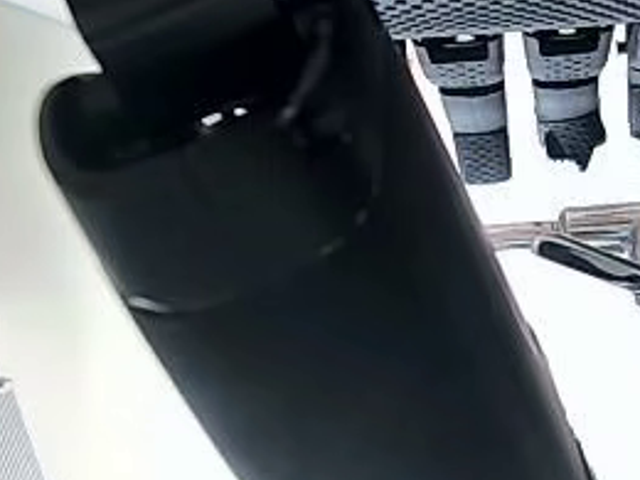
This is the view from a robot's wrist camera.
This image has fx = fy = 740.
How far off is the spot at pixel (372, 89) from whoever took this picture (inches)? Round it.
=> 2
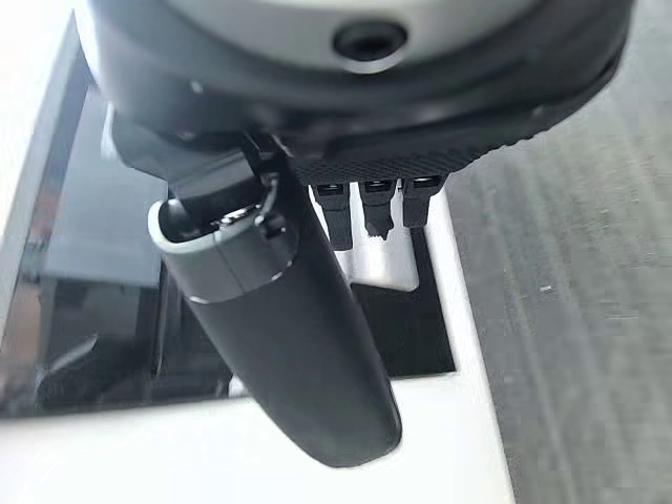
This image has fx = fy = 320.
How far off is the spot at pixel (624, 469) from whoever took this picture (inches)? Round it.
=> 17
